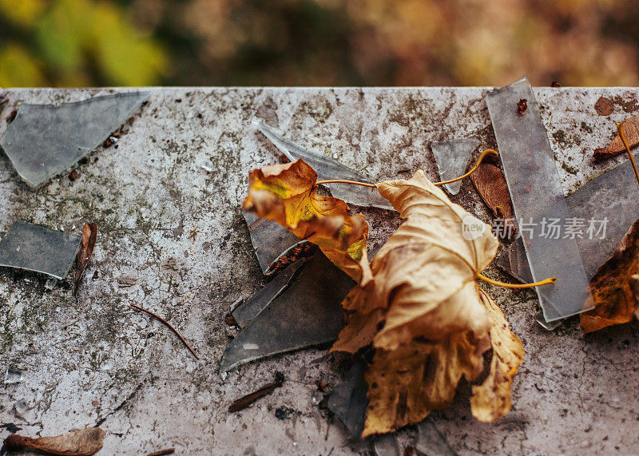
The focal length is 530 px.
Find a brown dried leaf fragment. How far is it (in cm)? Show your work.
Pixel: (430, 315)
Edges: (420, 171), (430, 410)
Apparent size = √((430 − 420)² + (410 − 171)²) = 239 px
True size ≈ 9.2 cm
Depth = focal length × true size ÷ apparent size = 530 × 9.2 ÷ 239 = 20.4 cm
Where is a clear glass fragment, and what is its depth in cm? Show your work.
Pixel: (538, 200)
Edges: (507, 87), (569, 315)
Apparent size = √((569 − 507)² + (315 − 87)²) = 236 px
True size ≈ 10.8 cm
Depth = focal length × true size ÷ apparent size = 530 × 10.8 ÷ 236 = 24.3 cm
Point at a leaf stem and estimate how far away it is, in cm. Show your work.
Pixel: (434, 184)
Edges: (316, 184), (498, 153)
Apparent size = √((498 − 316)² + (184 − 153)²) = 185 px
True size ≈ 8.6 cm
Depth = focal length × true size ÷ apparent size = 530 × 8.6 ÷ 185 = 24.6 cm
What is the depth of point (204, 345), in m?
0.230
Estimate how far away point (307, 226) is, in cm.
21.4
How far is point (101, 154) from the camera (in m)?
0.259
